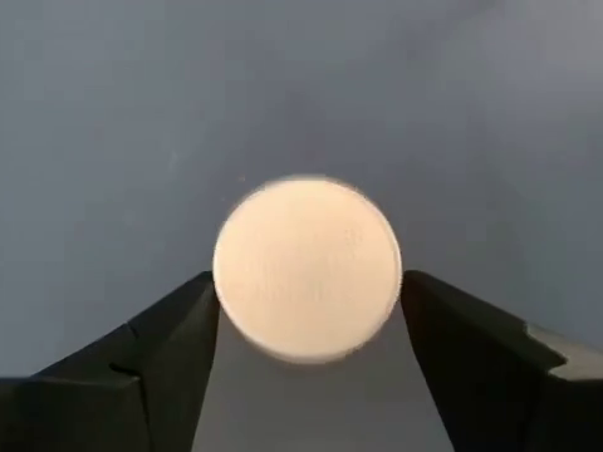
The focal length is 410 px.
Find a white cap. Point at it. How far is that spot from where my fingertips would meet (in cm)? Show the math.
Where the fingertips would meet: pixel (322, 295), depth ≈ 10.9 cm
White cap: pixel (308, 268), depth ≈ 9.7 cm
Forward = object depth - fingertip depth = 9.7 - 10.9 = -1.2 cm
Right of the fingertips ≈ -0.5 cm
Down from the fingertips ≈ -0.8 cm
Straight-line distance = √(forward² + right² + down²) = √((-1.2)² + (-0.5)² + (-0.8)²) = 1.5 cm
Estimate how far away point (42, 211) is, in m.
0.178
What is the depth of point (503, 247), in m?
0.166
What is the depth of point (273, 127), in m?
0.189
